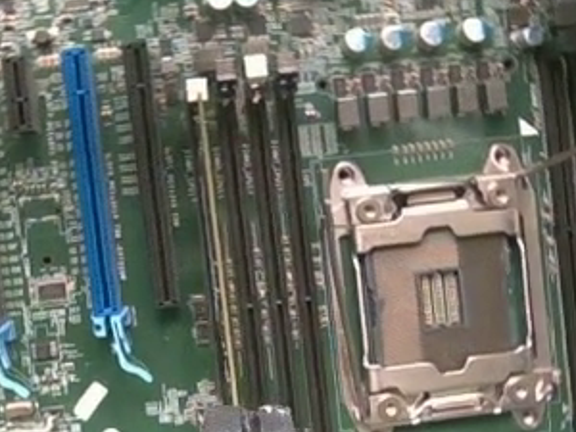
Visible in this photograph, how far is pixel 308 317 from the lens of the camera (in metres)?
0.271

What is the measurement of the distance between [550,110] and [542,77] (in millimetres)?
12

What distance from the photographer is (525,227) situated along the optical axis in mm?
283

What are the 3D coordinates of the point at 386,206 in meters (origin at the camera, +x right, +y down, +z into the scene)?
(0.034, -0.004, 0.274)

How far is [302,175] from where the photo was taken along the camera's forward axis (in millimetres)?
267

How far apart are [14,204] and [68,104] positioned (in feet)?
0.134

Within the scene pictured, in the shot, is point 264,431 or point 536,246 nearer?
point 264,431

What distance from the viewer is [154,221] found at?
0.837 feet

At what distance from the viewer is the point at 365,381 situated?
0.276 metres

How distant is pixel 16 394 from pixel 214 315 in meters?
0.076

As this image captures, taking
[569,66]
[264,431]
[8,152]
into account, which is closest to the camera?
[264,431]

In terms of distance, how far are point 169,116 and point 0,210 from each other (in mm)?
68

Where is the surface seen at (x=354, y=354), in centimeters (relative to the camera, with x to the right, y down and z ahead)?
(2.2, 4.8, 26.9)

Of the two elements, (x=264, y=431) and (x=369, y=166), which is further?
(x=369, y=166)

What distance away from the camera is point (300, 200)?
26.7cm

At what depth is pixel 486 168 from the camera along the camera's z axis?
0.920 ft

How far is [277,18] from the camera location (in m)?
0.267

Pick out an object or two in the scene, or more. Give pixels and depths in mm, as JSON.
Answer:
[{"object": "empty processor socket", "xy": [438, 296], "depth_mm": 279}, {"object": "ram", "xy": [214, 239], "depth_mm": 266}, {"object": "motherboard", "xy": [47, 239], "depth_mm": 260}]
